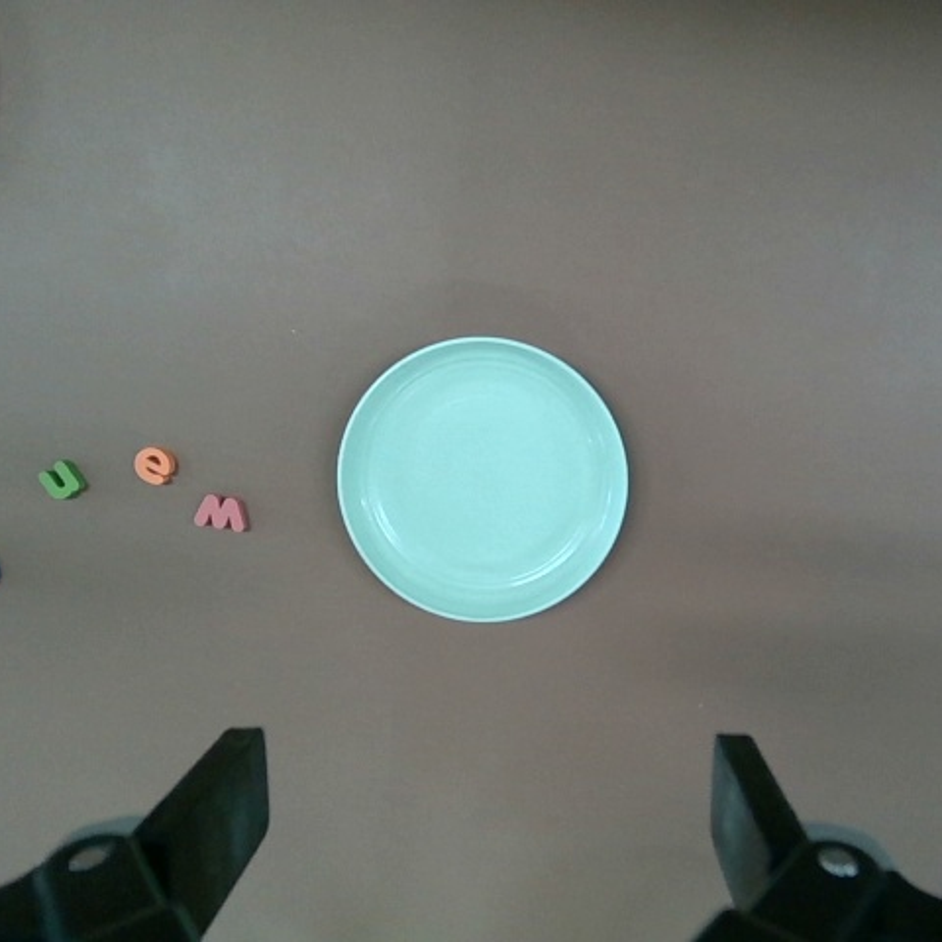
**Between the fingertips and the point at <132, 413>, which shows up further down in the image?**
the fingertips

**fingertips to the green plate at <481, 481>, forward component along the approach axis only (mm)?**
381 millimetres

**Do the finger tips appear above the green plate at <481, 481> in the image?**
no

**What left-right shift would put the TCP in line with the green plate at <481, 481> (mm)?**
left 32 millimetres

